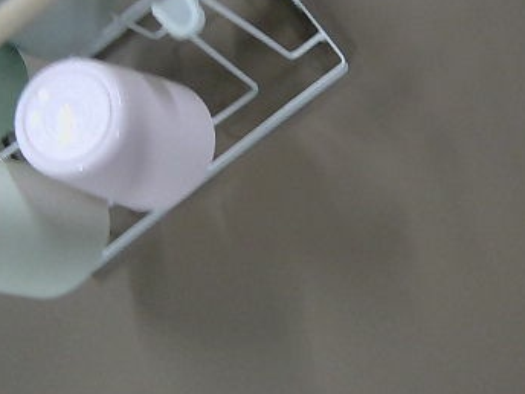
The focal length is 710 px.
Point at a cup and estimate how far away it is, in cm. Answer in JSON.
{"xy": [122, 133], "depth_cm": 31.9}
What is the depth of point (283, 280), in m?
0.46
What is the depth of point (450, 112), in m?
0.45
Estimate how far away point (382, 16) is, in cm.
47.3
